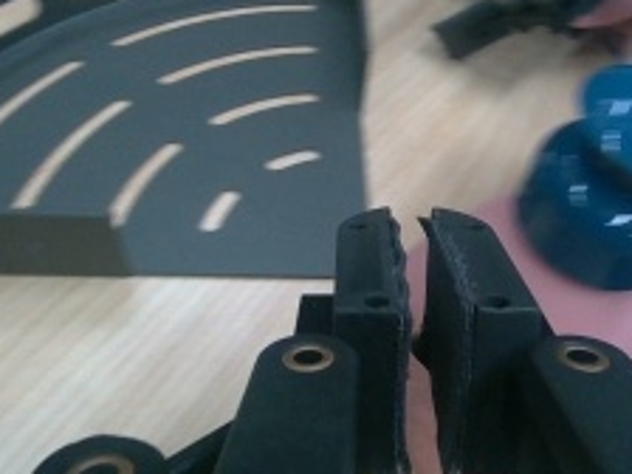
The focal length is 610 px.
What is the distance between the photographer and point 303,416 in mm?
63

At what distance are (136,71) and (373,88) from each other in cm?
12.5

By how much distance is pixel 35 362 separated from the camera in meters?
0.231

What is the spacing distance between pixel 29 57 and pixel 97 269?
0.469 ft

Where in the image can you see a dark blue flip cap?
(602, 193)

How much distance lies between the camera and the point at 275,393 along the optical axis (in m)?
0.067

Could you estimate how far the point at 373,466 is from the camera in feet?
0.273

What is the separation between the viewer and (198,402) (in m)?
0.225

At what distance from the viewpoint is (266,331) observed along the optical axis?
0.244 metres

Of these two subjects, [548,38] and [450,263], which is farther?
[548,38]

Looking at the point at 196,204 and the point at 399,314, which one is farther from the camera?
the point at 196,204

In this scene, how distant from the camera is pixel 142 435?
0.217 metres

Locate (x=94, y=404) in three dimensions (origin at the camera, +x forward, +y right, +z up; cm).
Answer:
(22.2, -7.9, -6.0)

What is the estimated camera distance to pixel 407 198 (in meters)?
0.288

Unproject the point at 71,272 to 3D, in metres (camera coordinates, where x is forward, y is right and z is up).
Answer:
(0.252, -0.097, -0.014)

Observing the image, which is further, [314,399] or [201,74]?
[201,74]

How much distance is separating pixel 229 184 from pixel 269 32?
0.117m

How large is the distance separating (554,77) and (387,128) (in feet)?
0.372
